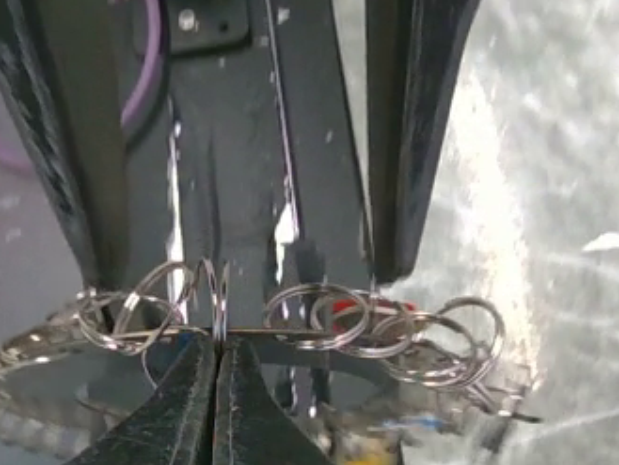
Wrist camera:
What's the camera's distance to the spot at (426, 454)?
Answer: 351 mm
Please report the distance between the lens and the spot at (399, 38).
Answer: 98 mm
Calculate the distance from the spot at (399, 38) to the spot at (426, 454).
Answer: 287 mm
quick q: the spot at (204, 138) under 700 mm from the cam?
Answer: yes
Okay, how far behind the spot at (379, 215) does the spot at (565, 332) sit?
Answer: 247 mm
Find the distance between the spot at (204, 138) and the spot at (379, 215).
Answer: 312 mm
What's the distance from my viewpoint to the spot at (572, 319)?
Answer: 366 mm
